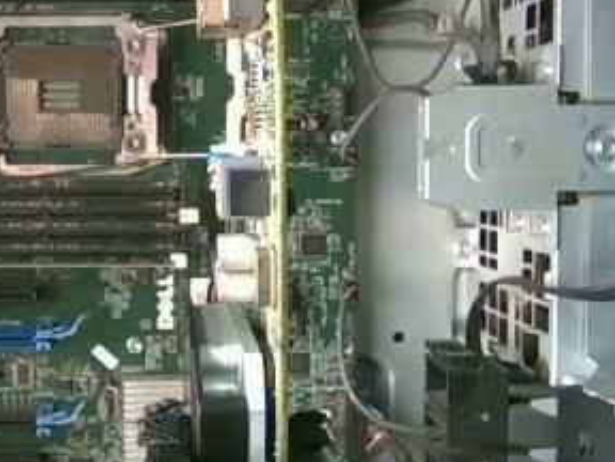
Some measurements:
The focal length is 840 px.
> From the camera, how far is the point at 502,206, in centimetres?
About 34.7 cm.
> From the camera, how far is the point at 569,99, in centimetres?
About 35.2 cm.
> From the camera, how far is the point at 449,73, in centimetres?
About 43.4 cm.
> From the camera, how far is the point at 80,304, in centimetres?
About 40.0 cm.
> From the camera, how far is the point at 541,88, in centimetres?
About 34.5 cm.
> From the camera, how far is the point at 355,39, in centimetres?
About 41.3 cm.
